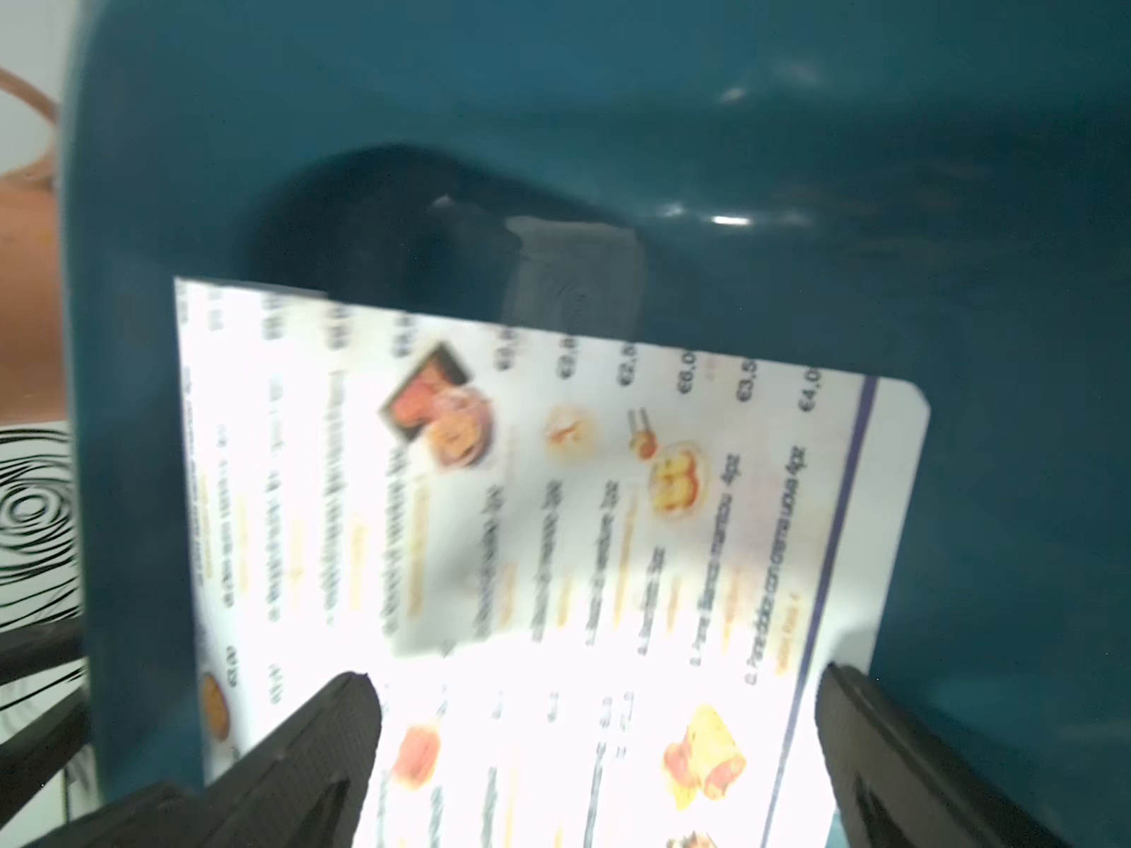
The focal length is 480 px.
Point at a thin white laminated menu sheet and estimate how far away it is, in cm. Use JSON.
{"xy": [570, 531], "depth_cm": 9.7}
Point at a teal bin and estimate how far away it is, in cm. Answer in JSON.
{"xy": [1004, 181], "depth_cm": 7.3}
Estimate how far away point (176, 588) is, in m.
0.132
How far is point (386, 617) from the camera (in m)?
0.099
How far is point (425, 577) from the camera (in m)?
0.098
